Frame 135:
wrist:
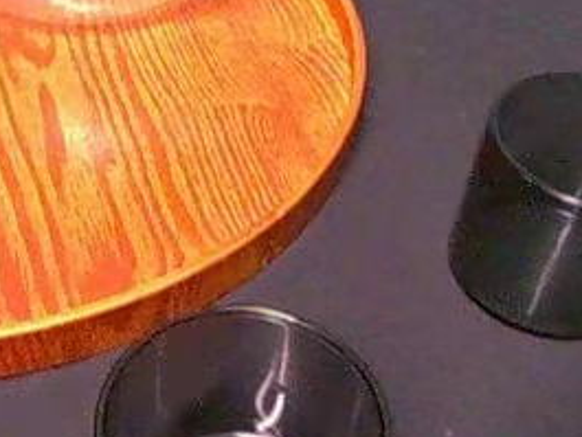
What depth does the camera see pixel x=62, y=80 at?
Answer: 361 millimeters
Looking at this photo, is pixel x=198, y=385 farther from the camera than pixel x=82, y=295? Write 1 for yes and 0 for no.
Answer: 0
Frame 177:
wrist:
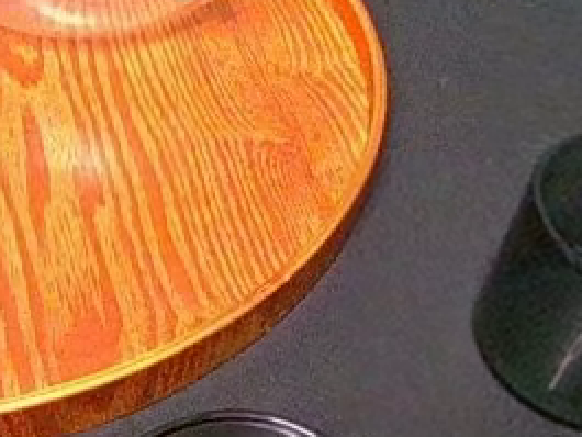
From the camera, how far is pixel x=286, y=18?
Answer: 373 millimeters
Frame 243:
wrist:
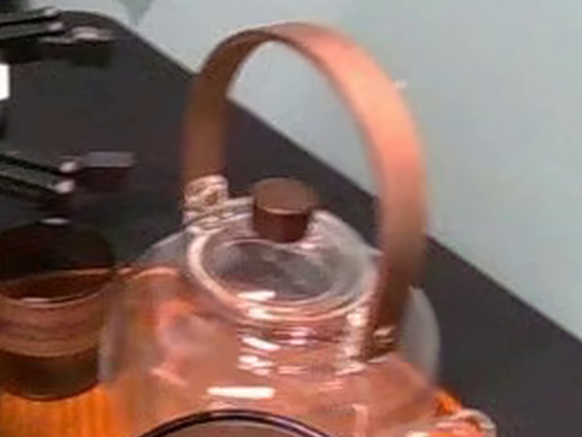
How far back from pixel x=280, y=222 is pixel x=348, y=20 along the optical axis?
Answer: 265 millimeters
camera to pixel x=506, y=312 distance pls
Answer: 508 millimeters
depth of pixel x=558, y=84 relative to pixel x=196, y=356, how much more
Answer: 150 millimeters
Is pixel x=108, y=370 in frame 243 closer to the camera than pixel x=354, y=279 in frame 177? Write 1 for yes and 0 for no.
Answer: 0
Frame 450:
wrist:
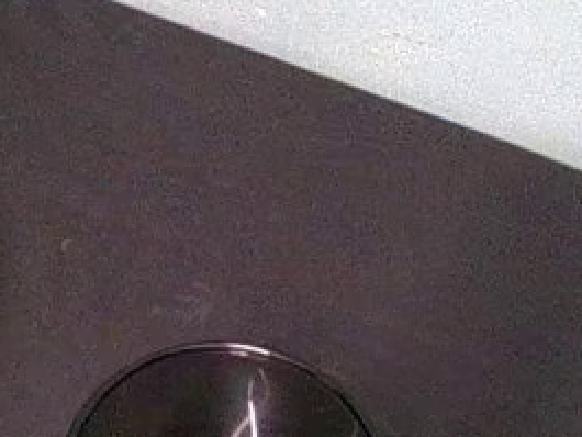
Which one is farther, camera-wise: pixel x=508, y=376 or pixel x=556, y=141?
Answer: Pixel x=556, y=141
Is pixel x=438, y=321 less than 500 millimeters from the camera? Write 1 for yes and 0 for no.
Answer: 1
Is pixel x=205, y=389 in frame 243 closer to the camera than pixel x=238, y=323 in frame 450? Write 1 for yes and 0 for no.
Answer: 0
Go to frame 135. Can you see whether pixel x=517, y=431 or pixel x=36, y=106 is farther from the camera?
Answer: Pixel x=36, y=106
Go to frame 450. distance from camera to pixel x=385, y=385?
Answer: 259 millimeters
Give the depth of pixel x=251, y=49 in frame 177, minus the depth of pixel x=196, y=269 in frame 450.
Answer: 68 millimeters
